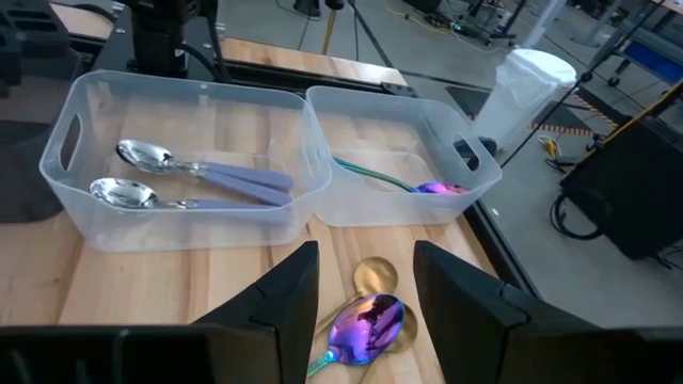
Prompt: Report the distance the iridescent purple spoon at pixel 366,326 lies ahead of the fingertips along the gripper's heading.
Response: 11.3cm from the fingertips.

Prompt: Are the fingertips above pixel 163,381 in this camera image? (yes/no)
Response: Yes.

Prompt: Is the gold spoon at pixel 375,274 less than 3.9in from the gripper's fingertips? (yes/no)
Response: No

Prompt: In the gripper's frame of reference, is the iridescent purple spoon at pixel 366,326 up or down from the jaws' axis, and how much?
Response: Go 13.1cm down.

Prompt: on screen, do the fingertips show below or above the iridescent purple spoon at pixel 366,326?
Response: The fingertips appear above the iridescent purple spoon at pixel 366,326 in the camera image.

